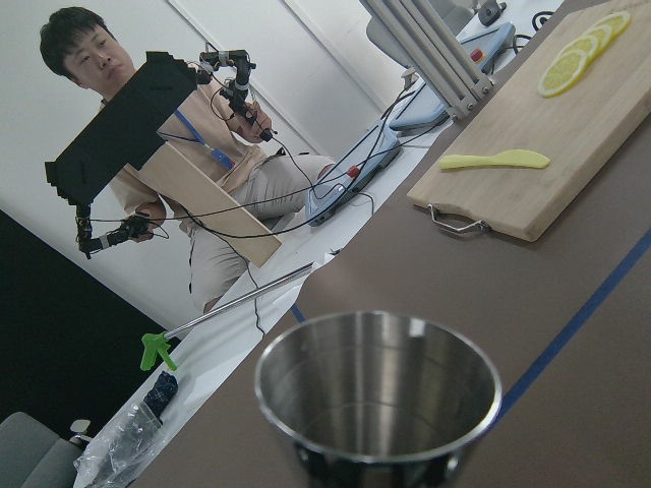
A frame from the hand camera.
pixel (x=208, y=442) distance from viewpoint: 0.600 meters
pixel (x=554, y=151)/pixel (x=119, y=471) farther from lens: Pixel (x=119, y=471)
range offset pixel (x=458, y=79) behind pixel (x=441, y=247): 0.153 meters
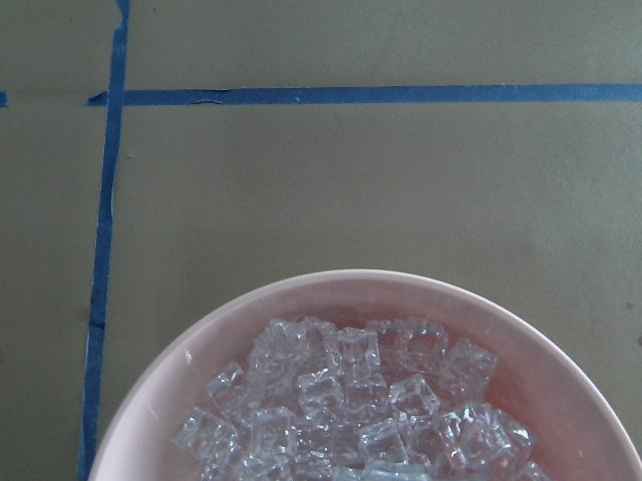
pixel (x=14, y=55) distance from viewpoint: 0.300 meters
pixel (x=393, y=429)/pixel (x=287, y=245) farther from lens: Pixel (x=287, y=245)
